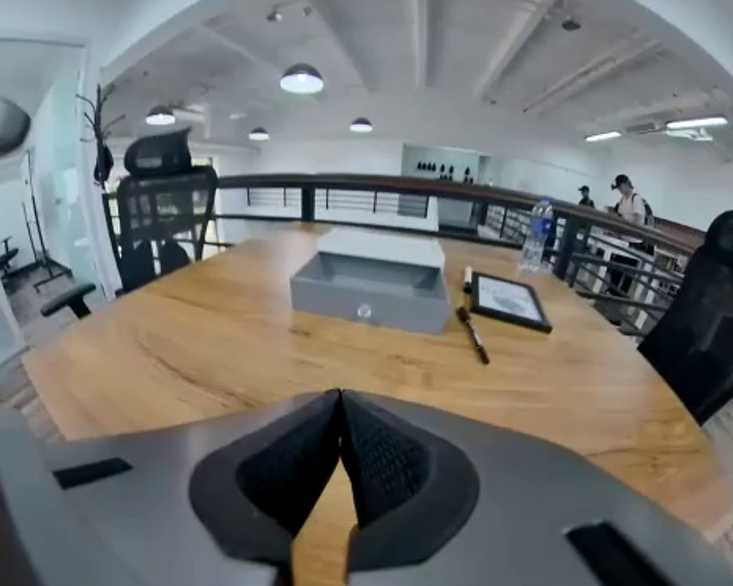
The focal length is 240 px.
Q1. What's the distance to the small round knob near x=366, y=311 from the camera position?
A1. 35.4cm

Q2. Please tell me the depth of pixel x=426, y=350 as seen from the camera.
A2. 31.8cm

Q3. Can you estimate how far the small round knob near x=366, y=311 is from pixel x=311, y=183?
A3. 91.6cm

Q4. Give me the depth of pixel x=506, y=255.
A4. 81.7cm

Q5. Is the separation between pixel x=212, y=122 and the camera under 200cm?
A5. no

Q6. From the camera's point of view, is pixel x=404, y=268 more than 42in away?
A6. no

